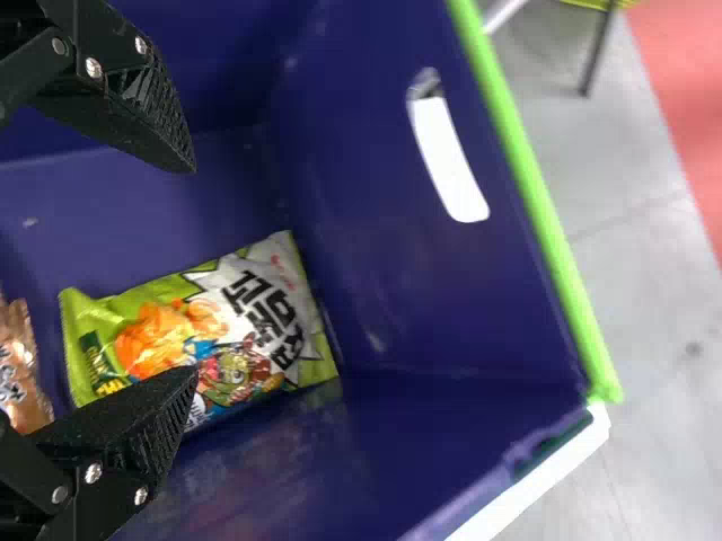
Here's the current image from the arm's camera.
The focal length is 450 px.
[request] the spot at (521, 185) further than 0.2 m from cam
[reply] Yes.
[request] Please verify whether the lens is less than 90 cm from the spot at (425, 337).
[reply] Yes.
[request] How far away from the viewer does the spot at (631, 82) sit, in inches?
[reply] Roughly 51.9 in.
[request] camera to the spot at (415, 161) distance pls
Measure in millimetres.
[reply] Roughly 329 mm.
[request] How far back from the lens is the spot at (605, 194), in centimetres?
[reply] Roughly 115.9 cm.
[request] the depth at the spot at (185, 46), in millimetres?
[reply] Roughly 357 mm.
